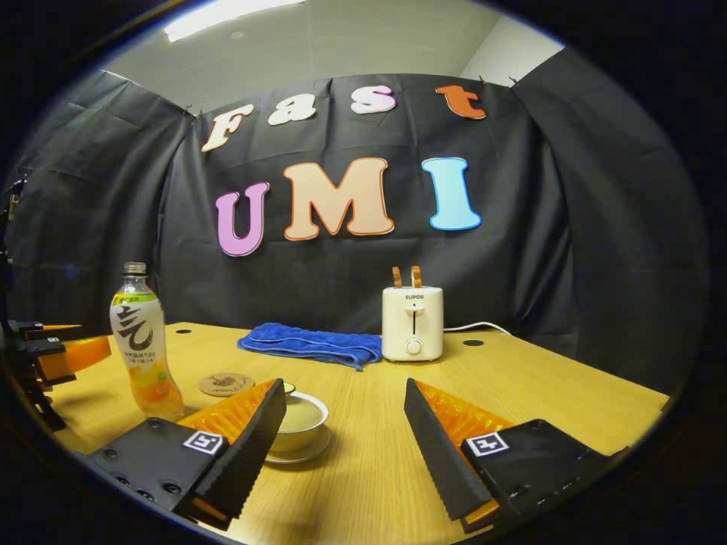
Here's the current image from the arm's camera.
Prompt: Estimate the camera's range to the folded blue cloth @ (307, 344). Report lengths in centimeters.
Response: 48.0 cm

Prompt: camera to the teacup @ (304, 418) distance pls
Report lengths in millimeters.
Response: 169 mm

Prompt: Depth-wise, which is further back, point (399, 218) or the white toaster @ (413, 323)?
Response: point (399, 218)

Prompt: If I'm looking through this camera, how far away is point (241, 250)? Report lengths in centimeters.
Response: 80.9 cm

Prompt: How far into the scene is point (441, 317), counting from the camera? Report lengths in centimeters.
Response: 44.3 cm

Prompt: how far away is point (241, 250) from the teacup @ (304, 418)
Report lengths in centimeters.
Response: 79.1 cm

